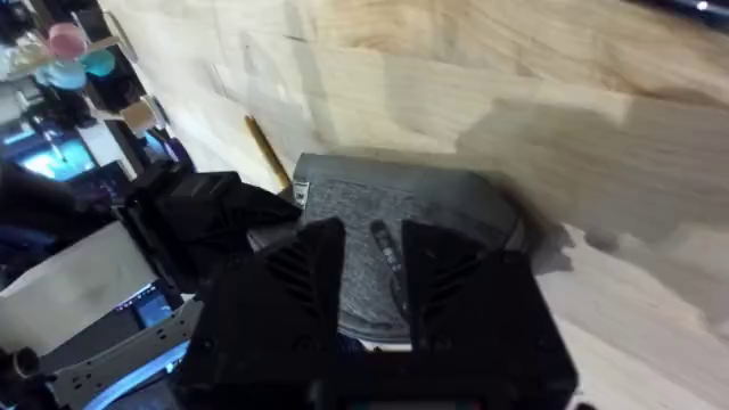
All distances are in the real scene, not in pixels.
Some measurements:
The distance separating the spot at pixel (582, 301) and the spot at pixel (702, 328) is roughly 2.0 inches.
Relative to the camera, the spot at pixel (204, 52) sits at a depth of 18.9 inches.
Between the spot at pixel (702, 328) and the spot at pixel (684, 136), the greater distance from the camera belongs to the spot at pixel (702, 328).
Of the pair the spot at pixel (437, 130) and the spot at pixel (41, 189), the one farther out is the spot at pixel (41, 189).
